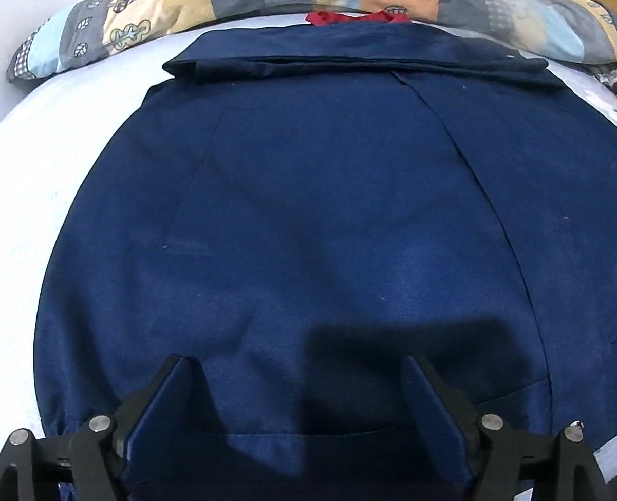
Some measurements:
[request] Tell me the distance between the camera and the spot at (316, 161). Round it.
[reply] Approx. 0.17m
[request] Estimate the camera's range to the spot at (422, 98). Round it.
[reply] Approx. 0.22m
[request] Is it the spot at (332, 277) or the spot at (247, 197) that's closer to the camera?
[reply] The spot at (332, 277)
